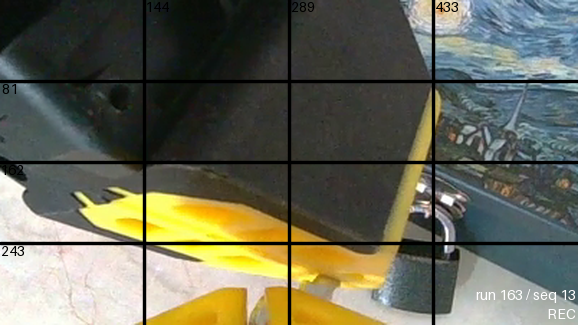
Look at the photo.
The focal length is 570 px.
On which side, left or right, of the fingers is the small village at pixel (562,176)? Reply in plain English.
Right, no doubt.
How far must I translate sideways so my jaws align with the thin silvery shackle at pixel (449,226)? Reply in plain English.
About 7.3 cm to the right.
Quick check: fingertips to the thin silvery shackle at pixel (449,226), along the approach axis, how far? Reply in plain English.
Something like 10.0 cm.
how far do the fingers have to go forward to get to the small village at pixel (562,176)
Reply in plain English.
8.0 cm or so.
